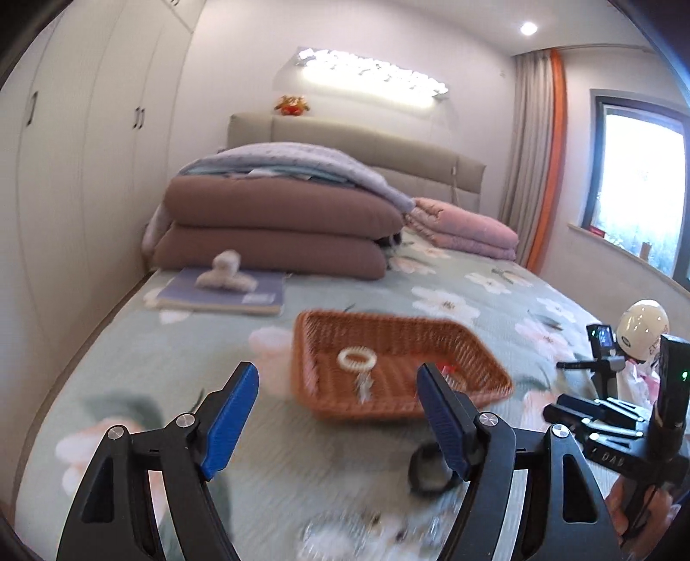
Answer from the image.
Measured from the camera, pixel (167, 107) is 121.4 centimetres away.
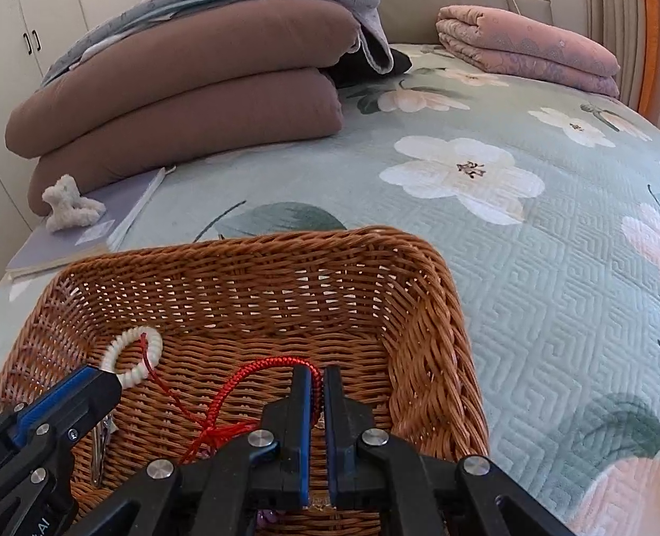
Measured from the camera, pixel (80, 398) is 9.9 centimetres away.
